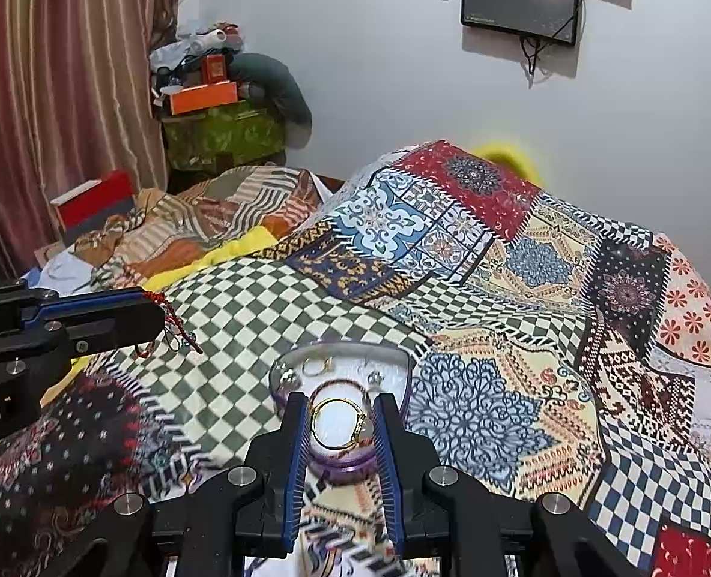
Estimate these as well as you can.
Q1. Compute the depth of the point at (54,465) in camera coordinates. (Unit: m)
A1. Roughly 0.184 m.

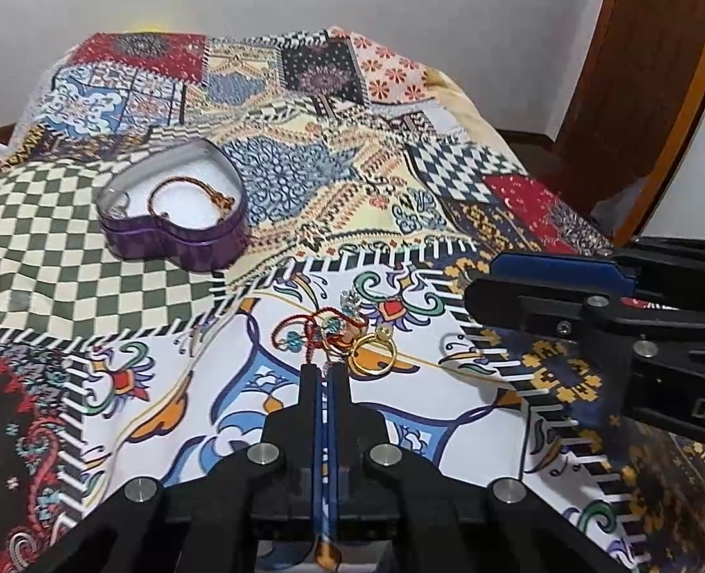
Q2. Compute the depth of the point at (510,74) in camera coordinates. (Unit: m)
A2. Roughly 1.664 m.

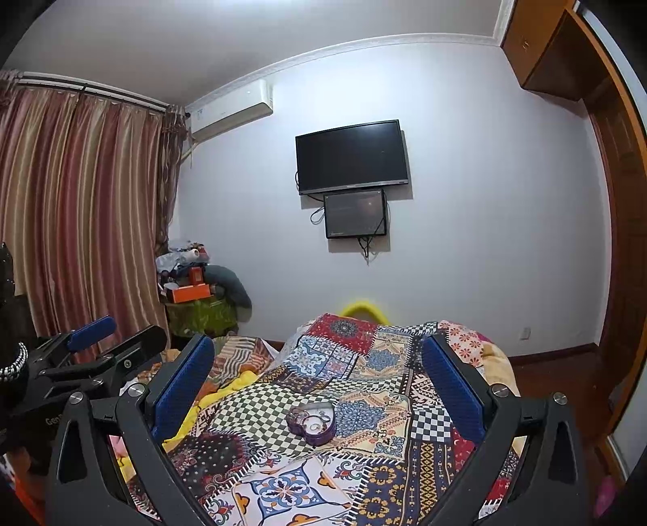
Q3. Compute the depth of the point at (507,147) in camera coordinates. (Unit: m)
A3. Roughly 1.146 m.

